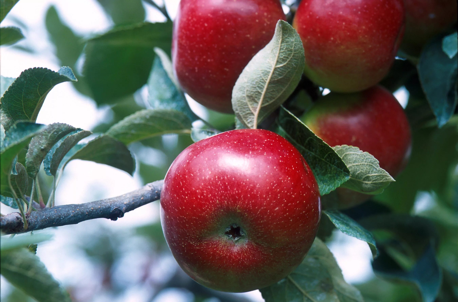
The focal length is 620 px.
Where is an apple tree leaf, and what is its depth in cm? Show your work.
Position in the image: (269, 76)
Edge pixels: (241, 122), (296, 32)
Span in pixels = sqrt((296 - 241)^2 + (122 - 32)^2) = 105 px
Actual span: about 5.5 cm
Distance from the camera = focal length * actual span / span in pixels = 620 * 5.5 / 105 = 32.5 cm
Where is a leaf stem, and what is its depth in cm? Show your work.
Position in the image: (31, 198)
Edge pixels: (28, 215), (34, 179)
Span in pixels = sqrt((34 - 28)^2 + (215 - 179)^2) = 36 px
Actual span: about 1.7 cm
Distance from the camera = focal length * actual span / span in pixels = 620 * 1.7 / 36 = 29.3 cm
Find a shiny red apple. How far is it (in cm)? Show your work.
Position in the image: (240, 210)
Edge pixels: (205, 285), (274, 133)
Span in pixels = sqrt((274 - 205)^2 + (285 - 133)^2) = 167 px
Actual span: about 7.7 cm
Distance from the camera = focal length * actual span / span in pixels = 620 * 7.7 / 167 = 28.6 cm
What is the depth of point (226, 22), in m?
0.342
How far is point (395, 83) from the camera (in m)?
0.423
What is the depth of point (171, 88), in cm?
43.2
